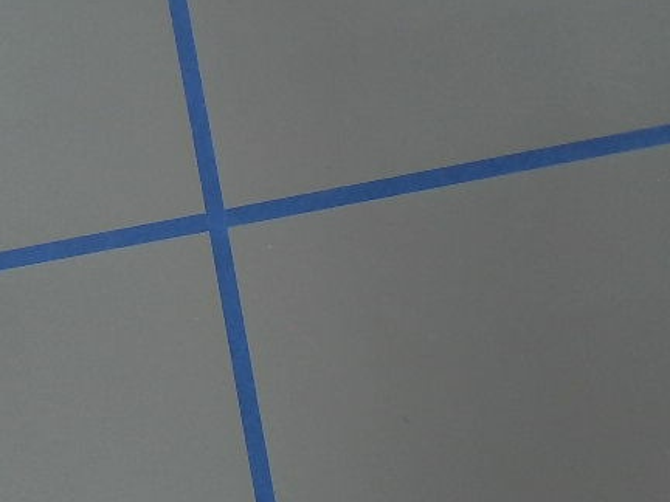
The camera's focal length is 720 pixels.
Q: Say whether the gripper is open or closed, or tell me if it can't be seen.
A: No gripper is visible.
Q: 69cm: is the tape crossing @ (213, 219) farther than that from the camera? Answer yes or no.
A: no
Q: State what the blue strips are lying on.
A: The blue strips are on a plain grey surface.
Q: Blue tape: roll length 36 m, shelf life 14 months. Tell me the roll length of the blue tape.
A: The blue tape has a roll length of 36 m.
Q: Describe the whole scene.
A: Two blue strips that look like tape cross on a flat grey surface, left of the middle of the view. One runs roughly up and down and the other roughly side to side, both slightly tilted. Apart from a few tiny specks, the surface is bare.
